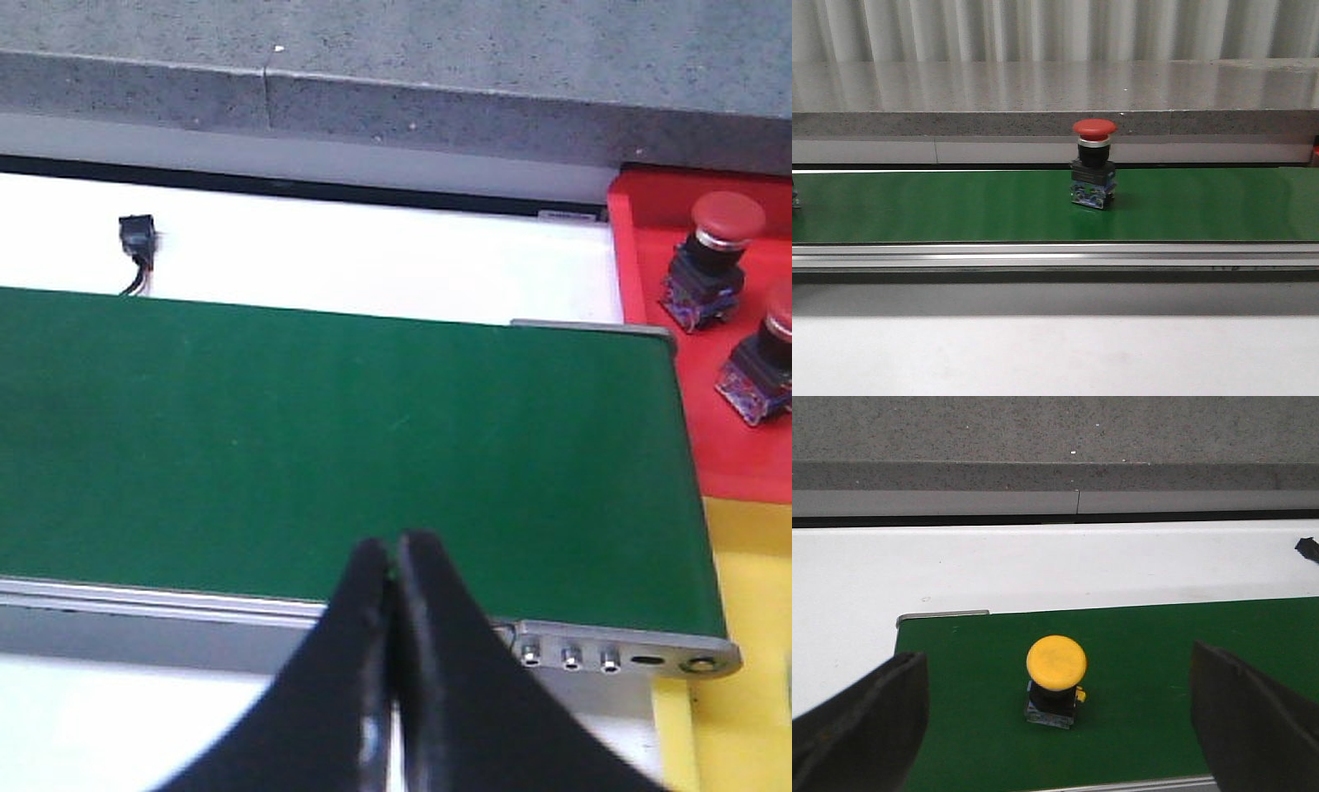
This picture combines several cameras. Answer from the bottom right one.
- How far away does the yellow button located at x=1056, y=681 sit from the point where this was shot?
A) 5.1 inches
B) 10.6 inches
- B)
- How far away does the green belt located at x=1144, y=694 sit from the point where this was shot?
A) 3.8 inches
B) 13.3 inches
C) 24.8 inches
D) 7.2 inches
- B)
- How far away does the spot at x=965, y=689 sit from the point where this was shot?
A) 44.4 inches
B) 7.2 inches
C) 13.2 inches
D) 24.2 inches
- C)
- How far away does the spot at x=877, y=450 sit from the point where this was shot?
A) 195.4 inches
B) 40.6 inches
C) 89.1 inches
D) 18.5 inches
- D)
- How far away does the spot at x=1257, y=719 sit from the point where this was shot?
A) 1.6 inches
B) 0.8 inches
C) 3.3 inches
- C)
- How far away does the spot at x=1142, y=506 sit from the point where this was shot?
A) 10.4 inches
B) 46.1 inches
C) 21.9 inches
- C)
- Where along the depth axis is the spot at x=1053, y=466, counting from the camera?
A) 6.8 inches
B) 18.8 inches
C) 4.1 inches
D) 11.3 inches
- B)
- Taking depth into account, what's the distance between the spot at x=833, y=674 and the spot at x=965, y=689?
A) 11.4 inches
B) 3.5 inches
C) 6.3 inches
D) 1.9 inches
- C)
